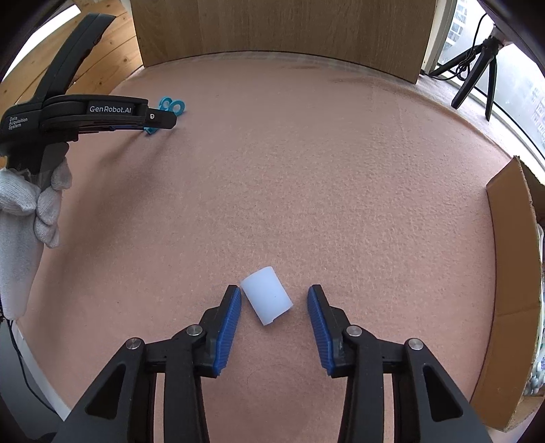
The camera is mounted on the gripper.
How far off is the surface at [270, 282] from whoever took this picture? Reply in plain English. Answer: The depth is 0.119m.
How far off is the surface at [174, 266] from whoever took this picture? Reply in plain English. Answer: The depth is 0.136m.
How far off is the surface at [308, 66] from whoever took this picture? Reply in plain English. Answer: The depth is 0.219m.
How far off is the surface at [240, 58] from whoever took this picture? Reply in plain English. Answer: The depth is 0.242m.
How far off is the surface at [297, 410] from whoever took this picture? Reply in plain English. Answer: The depth is 0.100m.
How far off is the surface at [254, 296] from whoever took this picture? Reply in plain English. Answer: The depth is 0.117m.
